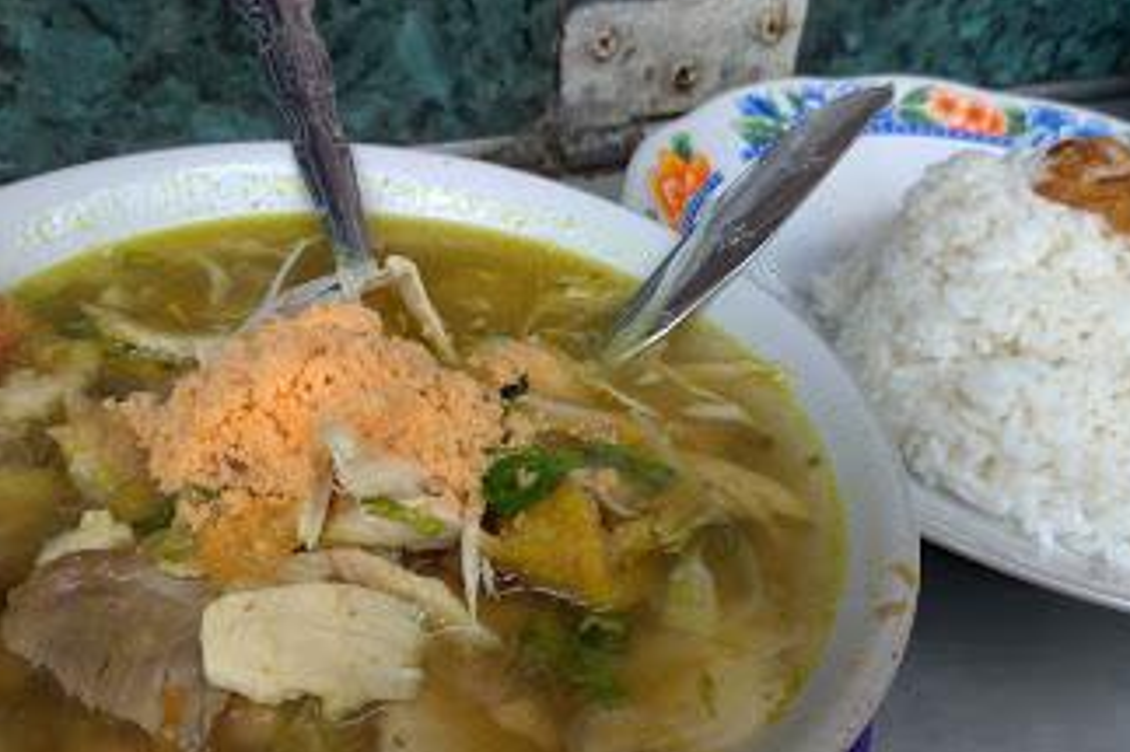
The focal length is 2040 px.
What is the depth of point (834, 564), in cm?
35.0
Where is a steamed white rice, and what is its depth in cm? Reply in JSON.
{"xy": [1093, 372], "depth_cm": 44.1}
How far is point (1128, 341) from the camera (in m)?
0.447
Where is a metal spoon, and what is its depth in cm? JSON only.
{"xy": [739, 222], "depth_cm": 40.7}
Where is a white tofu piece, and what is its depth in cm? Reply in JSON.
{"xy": [313, 645], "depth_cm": 31.3}
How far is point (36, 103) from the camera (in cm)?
48.4
